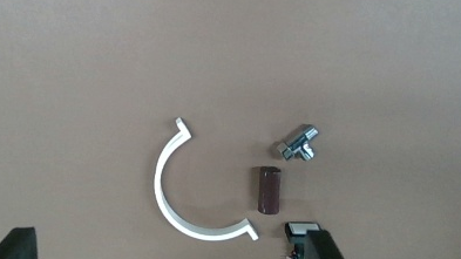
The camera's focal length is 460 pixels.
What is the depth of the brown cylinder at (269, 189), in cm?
63.6
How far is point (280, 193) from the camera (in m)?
0.65
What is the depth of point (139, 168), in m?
0.63
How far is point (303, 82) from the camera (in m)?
0.63
